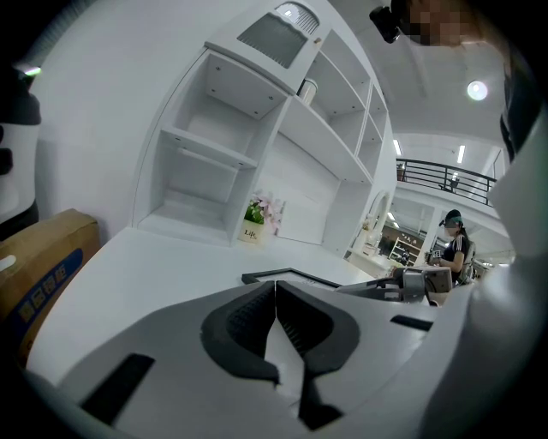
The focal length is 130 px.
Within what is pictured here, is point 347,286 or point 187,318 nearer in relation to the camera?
point 187,318

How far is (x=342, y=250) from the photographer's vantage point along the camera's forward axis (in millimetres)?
752

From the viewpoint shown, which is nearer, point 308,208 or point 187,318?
point 187,318

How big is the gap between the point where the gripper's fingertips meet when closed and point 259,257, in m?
0.27

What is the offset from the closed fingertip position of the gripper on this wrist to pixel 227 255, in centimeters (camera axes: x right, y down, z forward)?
(-12.7, 3.7, 20.4)

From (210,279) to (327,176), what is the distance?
83.1 cm

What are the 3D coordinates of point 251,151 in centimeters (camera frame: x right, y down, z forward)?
(-8.0, -24.2, 42.2)

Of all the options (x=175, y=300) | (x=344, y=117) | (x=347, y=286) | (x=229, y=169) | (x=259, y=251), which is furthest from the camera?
(x=344, y=117)

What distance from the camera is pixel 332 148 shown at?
508mm

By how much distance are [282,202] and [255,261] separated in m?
0.41

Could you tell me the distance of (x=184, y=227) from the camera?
0.34 m

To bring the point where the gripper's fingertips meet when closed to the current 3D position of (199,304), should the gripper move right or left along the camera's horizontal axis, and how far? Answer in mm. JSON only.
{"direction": "left", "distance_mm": 52}

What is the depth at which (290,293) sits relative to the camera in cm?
8.4

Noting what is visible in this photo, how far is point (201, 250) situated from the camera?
0.924ft

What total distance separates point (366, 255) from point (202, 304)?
1440 mm

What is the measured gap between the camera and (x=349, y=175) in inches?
27.54

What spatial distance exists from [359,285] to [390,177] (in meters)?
2.00

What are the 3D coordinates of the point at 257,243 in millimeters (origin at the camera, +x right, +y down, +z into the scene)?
(-60, 85, 464)

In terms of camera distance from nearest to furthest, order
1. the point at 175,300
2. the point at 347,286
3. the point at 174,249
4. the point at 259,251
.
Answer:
the point at 175,300 → the point at 347,286 → the point at 174,249 → the point at 259,251

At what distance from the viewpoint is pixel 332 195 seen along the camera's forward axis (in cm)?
85.2

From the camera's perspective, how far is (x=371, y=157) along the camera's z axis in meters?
0.67

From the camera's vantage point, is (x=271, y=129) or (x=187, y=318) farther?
(x=271, y=129)

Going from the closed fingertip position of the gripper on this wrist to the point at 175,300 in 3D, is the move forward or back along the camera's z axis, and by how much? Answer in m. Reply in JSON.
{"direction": "forward", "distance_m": 0.026}

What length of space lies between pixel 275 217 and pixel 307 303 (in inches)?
13.76

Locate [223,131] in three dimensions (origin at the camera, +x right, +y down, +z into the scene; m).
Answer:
(-0.203, -0.352, 0.439)

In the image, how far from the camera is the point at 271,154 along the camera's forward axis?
0.57 metres

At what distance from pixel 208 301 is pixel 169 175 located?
1.656 ft
